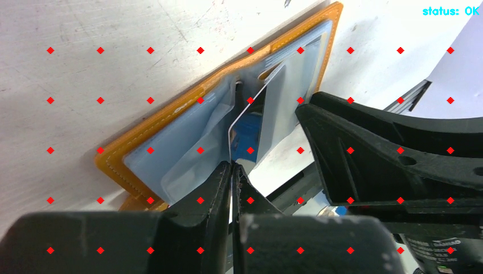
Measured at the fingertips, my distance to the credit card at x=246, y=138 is 0.8 in.
